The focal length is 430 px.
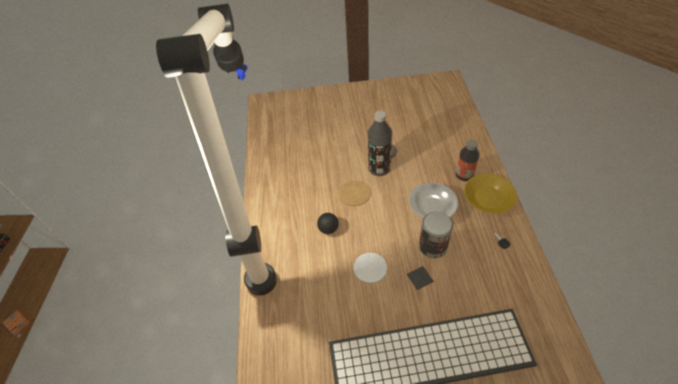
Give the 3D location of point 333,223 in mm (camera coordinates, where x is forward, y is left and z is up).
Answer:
(1142, 16, -83)

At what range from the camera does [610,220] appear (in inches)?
85.99

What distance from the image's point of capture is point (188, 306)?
6.684 ft

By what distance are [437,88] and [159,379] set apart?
1.636 meters

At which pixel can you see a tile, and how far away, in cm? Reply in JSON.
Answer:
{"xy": [420, 278], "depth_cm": 108.1}

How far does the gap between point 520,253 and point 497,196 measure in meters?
0.183

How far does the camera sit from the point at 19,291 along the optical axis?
213.3 centimetres

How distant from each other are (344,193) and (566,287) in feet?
4.330

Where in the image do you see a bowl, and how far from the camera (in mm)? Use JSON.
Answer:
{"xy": [432, 199], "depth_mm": 1228}

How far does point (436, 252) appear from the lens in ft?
3.567

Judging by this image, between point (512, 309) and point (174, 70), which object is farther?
point (512, 309)

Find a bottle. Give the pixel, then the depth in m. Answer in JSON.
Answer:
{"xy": [468, 161], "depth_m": 1.200}

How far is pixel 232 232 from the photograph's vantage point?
90.7 centimetres

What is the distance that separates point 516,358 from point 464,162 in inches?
20.47

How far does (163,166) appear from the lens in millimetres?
2618

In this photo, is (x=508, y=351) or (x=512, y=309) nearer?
(x=508, y=351)

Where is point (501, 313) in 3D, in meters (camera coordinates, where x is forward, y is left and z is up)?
(1.000, -0.376, -0.280)

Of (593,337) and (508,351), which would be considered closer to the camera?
(508,351)

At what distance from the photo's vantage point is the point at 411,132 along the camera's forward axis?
140.7cm

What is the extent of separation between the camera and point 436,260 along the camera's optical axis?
1.111m

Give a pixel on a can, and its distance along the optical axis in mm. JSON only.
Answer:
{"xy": [435, 234], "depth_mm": 1032}
